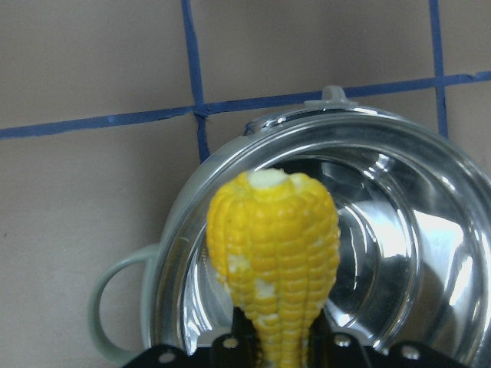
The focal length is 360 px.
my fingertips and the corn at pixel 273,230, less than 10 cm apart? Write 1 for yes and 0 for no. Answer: 1
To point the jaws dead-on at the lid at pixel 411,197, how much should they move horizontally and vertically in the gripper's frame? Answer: right by 11.0 cm and up by 3.6 cm
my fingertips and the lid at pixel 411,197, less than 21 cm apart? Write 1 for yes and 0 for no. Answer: 1
